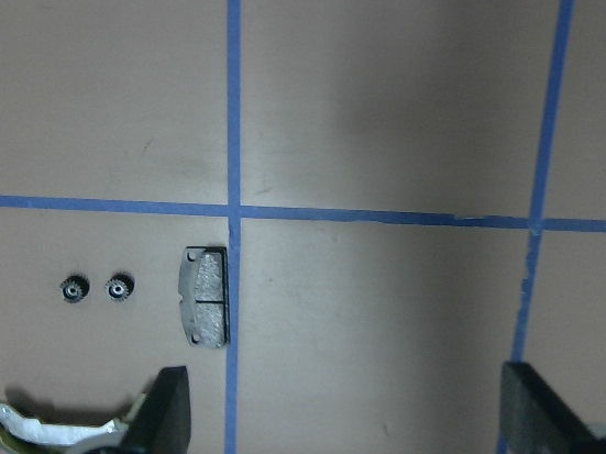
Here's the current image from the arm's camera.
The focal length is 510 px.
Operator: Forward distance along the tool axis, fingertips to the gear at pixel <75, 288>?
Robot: 28.0cm
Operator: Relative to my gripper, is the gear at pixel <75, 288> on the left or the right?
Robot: left
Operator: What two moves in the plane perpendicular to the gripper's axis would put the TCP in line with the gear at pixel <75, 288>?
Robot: 21.1cm left and 5.7cm down
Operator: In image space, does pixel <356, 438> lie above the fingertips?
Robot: no
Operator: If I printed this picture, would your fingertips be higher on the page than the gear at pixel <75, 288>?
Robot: no
